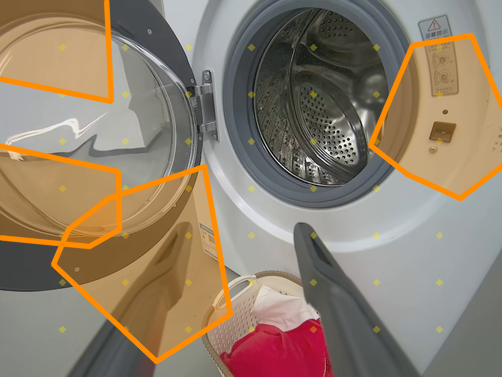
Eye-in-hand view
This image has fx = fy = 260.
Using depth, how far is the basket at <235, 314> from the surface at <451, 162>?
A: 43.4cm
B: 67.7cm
A: 43.4cm
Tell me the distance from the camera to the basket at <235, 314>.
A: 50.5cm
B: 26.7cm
A: 50.5cm
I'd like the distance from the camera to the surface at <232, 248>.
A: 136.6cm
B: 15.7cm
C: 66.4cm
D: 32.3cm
C: 66.4cm
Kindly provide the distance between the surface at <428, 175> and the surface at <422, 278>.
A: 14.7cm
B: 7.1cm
A: 14.7cm
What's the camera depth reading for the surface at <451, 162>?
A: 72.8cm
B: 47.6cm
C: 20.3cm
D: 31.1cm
D: 31.1cm
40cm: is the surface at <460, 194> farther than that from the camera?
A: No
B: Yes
A: No
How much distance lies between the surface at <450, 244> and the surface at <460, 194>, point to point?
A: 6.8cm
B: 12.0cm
A: 6.8cm
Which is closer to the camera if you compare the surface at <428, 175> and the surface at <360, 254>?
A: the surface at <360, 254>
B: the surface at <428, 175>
B: the surface at <428, 175>
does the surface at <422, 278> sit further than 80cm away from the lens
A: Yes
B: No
B: No
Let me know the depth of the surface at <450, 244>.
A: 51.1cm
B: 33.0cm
B: 33.0cm
